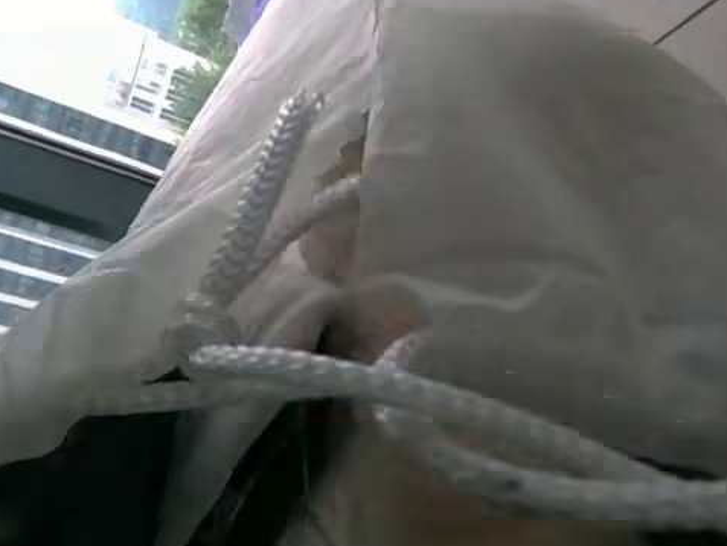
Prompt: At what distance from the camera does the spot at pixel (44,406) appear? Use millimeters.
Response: Roughly 62 mm from the viewpoint.

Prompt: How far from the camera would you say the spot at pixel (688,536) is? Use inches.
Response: 2.2 in from the camera.

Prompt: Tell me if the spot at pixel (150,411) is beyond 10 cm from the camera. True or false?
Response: False

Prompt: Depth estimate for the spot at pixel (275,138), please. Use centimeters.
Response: It's roughly 8.4 cm from the lens.

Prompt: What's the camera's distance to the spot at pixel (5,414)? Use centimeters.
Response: The camera is 6.3 cm from the spot at pixel (5,414).

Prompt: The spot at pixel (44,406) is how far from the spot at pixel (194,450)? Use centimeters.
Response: roughly 1.8 cm

